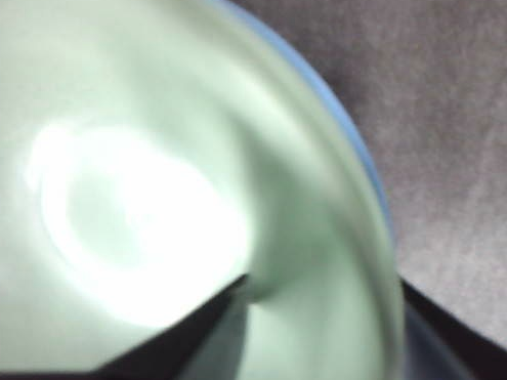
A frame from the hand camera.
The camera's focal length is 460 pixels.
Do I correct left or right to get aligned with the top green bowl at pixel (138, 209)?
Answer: Left
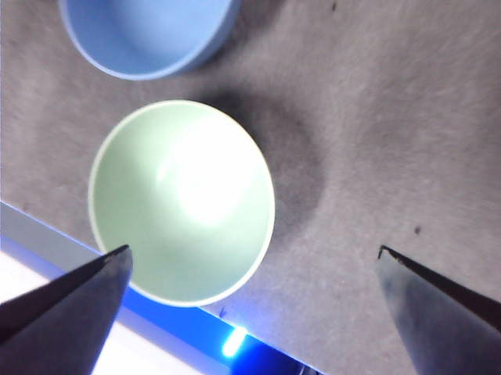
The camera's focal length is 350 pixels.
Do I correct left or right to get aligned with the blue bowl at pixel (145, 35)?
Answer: Left
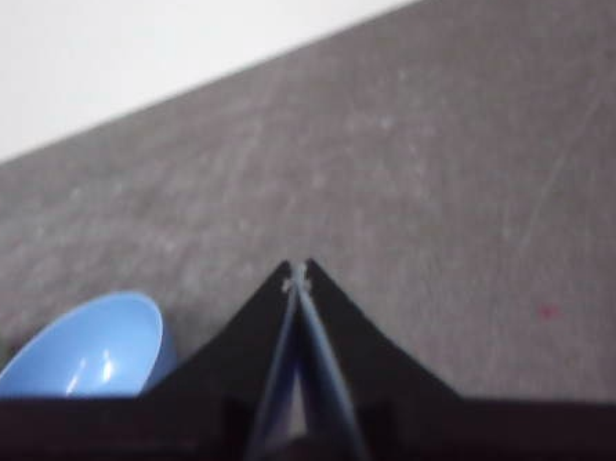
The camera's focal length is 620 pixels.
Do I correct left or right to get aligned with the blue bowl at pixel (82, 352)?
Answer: Left
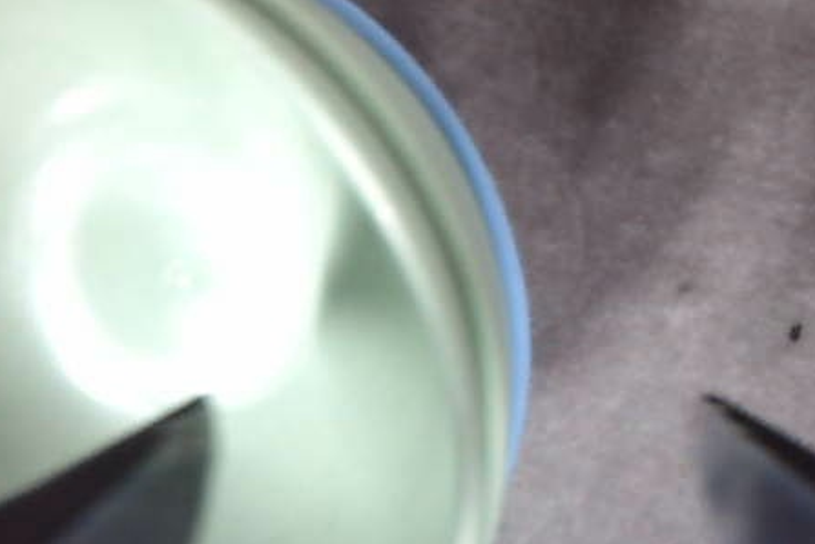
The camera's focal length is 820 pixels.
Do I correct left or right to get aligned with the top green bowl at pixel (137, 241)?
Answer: Left
